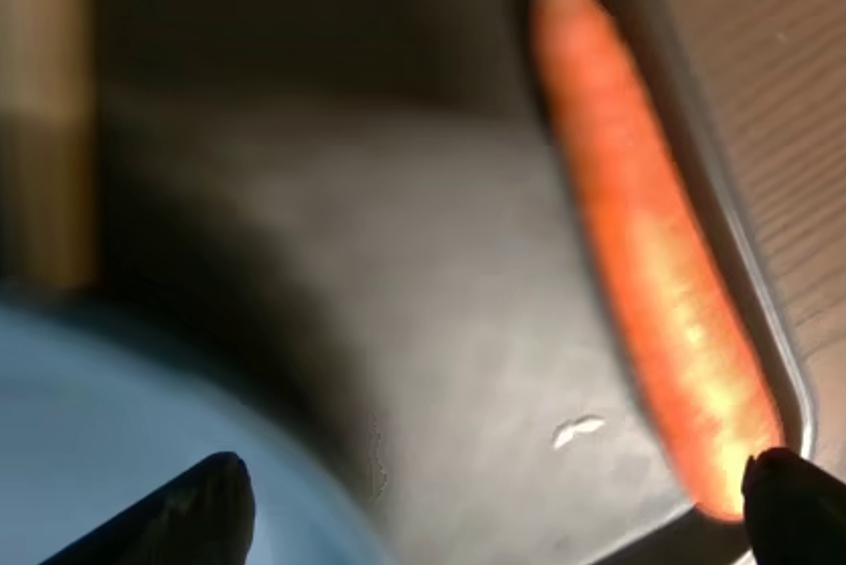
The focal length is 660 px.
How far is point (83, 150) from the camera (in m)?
0.145
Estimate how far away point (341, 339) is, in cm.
16.5
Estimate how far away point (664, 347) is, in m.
0.149
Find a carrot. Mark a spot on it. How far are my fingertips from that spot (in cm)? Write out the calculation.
Where the fingertips would meet: at (494, 485), depth ≈ 9.5 cm
Carrot: at (679, 320), depth ≈ 14.9 cm
Ahead = object depth − fingertip depth = 14.9 − 9.5 = 5.4 cm
Right of the fingertips ≈ 4.1 cm
Down from the fingertips ≈ -1.8 cm
Distance = √(ahead² + right² + down²) = √(5.4² + 4.1² + (-1.8)²) = 7.0 cm
